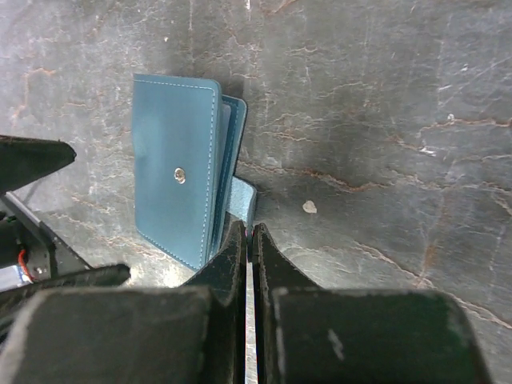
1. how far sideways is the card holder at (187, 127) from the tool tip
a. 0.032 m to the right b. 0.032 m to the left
b.
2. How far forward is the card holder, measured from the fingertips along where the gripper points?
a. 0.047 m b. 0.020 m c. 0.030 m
a.
